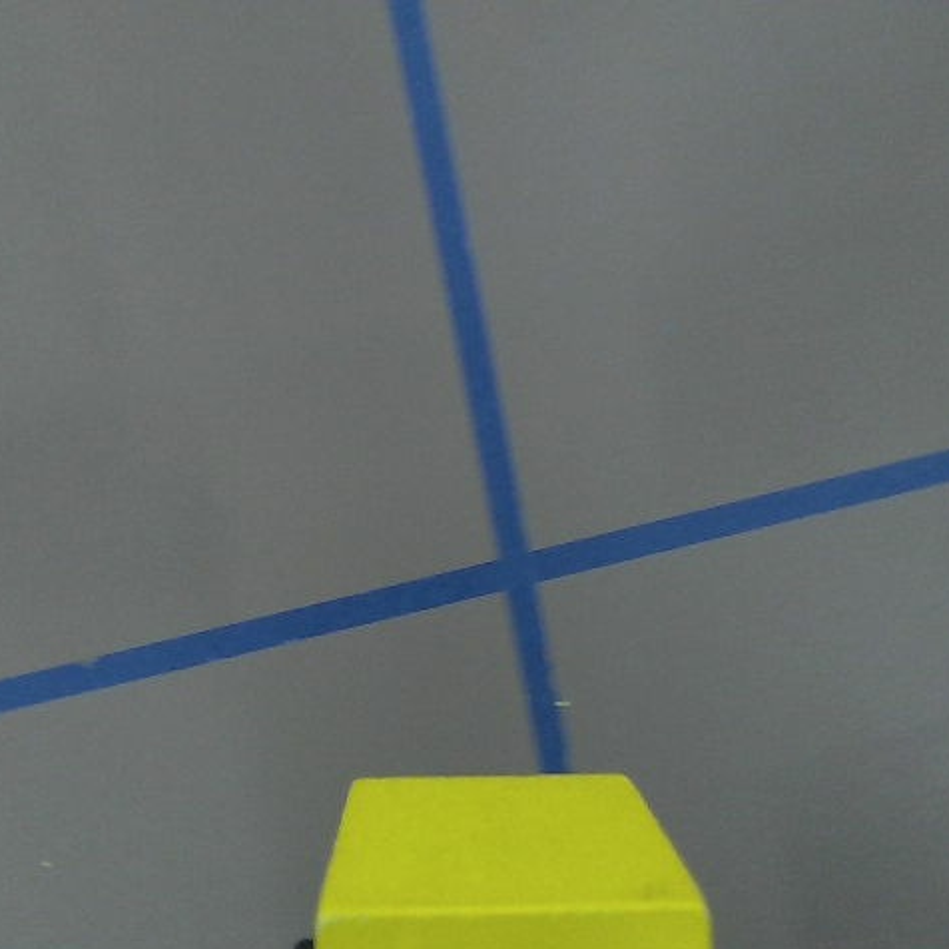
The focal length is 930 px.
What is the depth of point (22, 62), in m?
0.268
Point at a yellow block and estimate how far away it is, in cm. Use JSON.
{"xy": [555, 866], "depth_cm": 12.7}
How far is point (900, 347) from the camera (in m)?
0.285
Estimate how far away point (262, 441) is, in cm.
27.8
